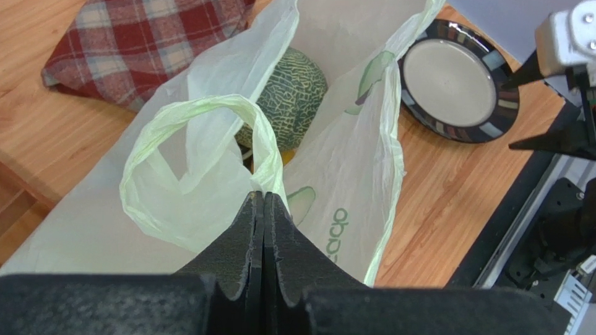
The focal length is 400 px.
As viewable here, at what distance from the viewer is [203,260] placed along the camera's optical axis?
3.38 inches

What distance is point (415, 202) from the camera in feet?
1.861

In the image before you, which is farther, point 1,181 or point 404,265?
point 404,265

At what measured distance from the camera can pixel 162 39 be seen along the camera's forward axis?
1.714 ft

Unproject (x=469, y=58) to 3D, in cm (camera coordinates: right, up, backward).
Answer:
(28.3, 18.1, -68.2)

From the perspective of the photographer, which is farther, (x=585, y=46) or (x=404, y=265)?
(x=404, y=265)

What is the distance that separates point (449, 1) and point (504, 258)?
0.461 m

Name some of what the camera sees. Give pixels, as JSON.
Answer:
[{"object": "plastic bag", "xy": [348, 149]}, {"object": "melon", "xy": [290, 93]}, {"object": "loop handle", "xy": [143, 195]}]

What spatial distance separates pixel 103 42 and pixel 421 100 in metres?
0.459

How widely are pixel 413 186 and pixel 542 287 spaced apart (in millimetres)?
215

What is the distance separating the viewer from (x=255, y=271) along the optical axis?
3.31 inches

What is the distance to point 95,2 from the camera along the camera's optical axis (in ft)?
1.701

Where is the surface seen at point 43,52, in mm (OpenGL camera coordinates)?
(-338, 152, -498)

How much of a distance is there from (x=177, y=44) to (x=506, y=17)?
0.557 m

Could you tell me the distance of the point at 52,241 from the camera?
326mm

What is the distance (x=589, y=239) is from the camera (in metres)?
0.505

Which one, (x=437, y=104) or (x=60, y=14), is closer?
(x=60, y=14)

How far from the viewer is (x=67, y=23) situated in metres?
0.520
